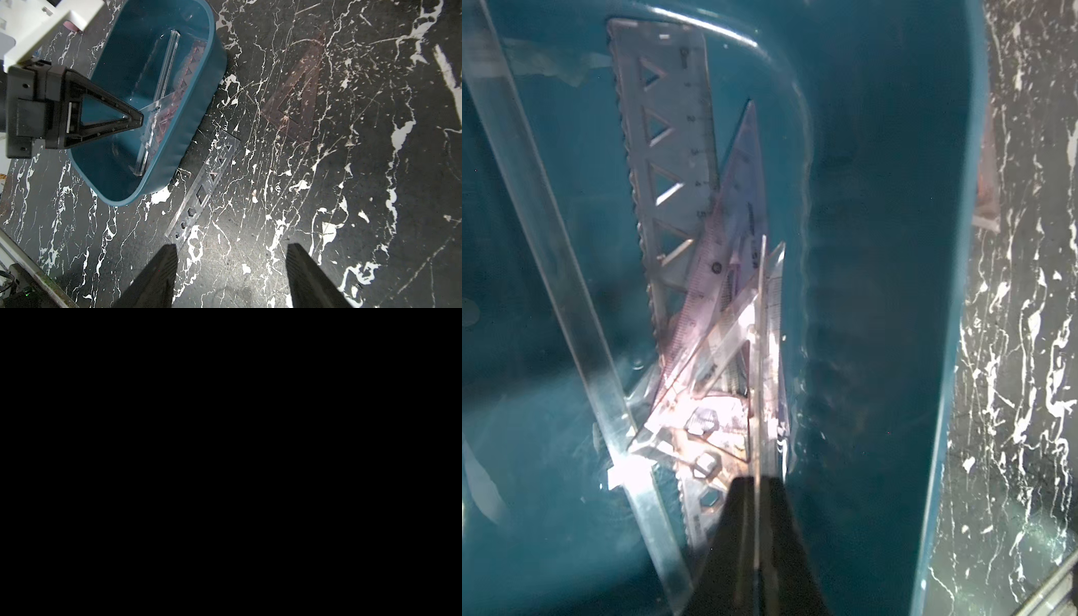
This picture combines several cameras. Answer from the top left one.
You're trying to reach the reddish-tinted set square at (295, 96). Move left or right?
Right
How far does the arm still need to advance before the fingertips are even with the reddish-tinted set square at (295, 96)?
About 0.165 m
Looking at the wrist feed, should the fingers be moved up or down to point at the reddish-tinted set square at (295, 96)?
Up
